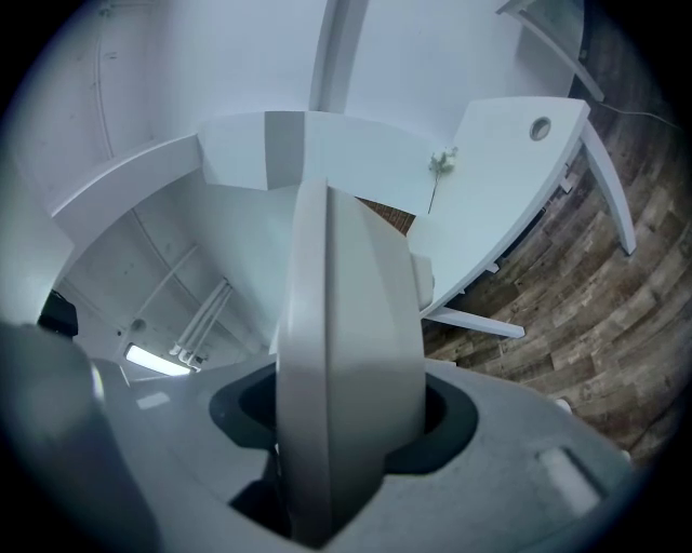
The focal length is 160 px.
what is distance of the spot at 237,350 to the camera
A: 246 cm
B: 121 cm
C: 351 cm
D: 173 cm
C
From the camera's point of view, is the spot at 225,147 or the spot at 303,217 farther away?
A: the spot at 225,147
B: the spot at 303,217
A
What distance is the spot at 495,288 from the camera at?
A: 44 cm
B: 22 cm
C: 11 cm
D: 91 cm
D
Is the distance from the camera to the spot at 201,351 greater than the distance to the spot at 214,355?
A: Yes
B: No
B
is the spot at 268,308 further away than 600 cm from cam
A: Yes
B: No
B
